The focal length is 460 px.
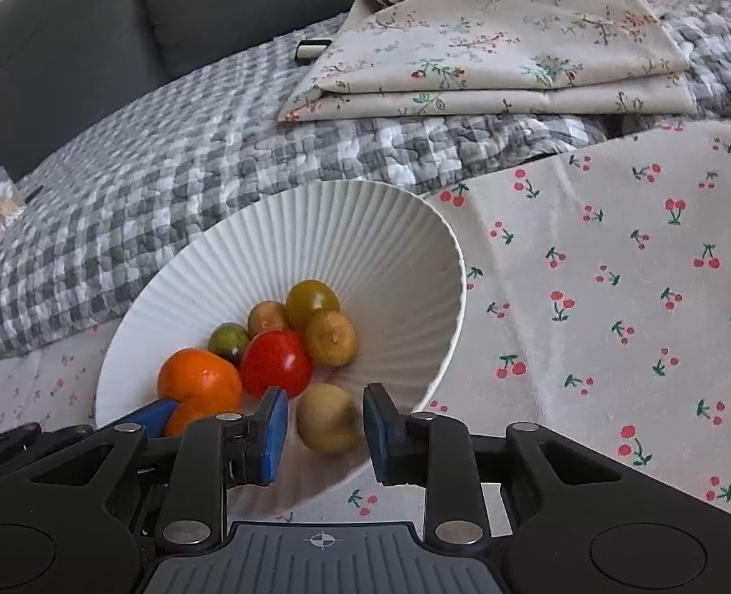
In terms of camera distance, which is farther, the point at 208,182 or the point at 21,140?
the point at 21,140

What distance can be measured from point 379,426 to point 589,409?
0.119 m

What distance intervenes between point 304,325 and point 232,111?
11.26 inches

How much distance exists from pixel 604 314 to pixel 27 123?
41.33 inches

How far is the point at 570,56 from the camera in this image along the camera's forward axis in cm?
27.8

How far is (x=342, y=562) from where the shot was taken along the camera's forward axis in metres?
0.052

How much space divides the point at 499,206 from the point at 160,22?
75.1cm

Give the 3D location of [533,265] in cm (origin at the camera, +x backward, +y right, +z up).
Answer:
(-24.0, 9.1, 1.6)

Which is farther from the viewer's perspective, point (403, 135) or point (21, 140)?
point (21, 140)

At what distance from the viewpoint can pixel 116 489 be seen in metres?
0.064

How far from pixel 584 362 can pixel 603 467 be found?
0.132 metres

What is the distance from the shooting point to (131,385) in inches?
9.61

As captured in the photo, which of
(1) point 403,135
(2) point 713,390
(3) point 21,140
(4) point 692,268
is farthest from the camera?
(3) point 21,140

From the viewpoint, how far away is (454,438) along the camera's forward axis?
88 millimetres

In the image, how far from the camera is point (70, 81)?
0.700 meters

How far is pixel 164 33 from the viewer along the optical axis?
682 mm

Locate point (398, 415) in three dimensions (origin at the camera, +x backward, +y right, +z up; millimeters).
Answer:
(-107, 8, -28)

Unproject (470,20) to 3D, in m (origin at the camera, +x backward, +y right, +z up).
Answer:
(-0.367, 0.102, 0.252)

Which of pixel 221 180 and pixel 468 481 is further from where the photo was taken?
pixel 221 180

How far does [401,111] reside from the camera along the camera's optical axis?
302mm

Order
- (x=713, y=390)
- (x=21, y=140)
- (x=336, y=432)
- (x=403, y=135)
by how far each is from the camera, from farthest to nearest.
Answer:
1. (x=21, y=140)
2. (x=403, y=135)
3. (x=713, y=390)
4. (x=336, y=432)

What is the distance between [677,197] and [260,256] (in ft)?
0.847

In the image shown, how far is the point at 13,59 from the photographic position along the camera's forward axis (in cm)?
68.6
